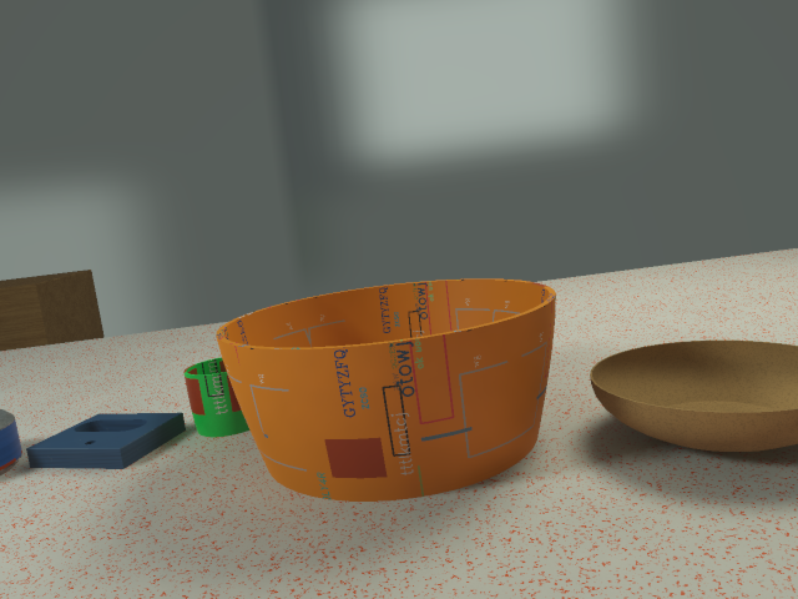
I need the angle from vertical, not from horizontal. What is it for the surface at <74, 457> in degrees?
0°.

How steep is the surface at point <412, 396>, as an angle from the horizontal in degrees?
79°.

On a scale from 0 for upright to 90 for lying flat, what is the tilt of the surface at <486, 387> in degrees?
11°.

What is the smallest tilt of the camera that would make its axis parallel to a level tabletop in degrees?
9°.

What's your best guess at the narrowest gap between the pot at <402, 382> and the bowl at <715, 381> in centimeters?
2 centimetres.

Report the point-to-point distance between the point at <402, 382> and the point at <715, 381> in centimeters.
23 centimetres.

